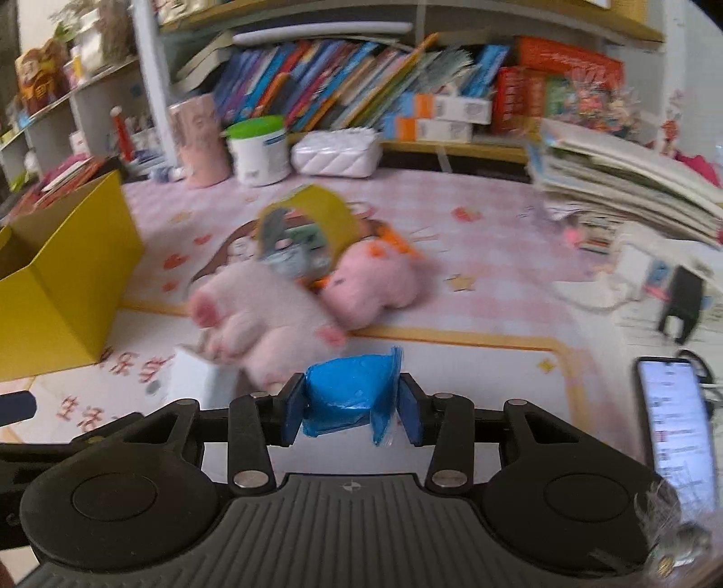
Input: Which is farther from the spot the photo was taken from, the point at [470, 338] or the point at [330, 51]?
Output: The point at [330, 51]
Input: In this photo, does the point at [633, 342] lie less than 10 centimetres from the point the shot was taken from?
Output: No
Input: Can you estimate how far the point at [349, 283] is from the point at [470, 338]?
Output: 10.2 centimetres
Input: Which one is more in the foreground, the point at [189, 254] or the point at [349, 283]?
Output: The point at [349, 283]
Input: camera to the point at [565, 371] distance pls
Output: 21.4 centimetres
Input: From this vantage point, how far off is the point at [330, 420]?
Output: 12.2 centimetres
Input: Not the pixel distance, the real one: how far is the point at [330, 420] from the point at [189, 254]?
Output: 32.2 centimetres
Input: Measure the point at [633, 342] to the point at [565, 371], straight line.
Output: 8.5 centimetres
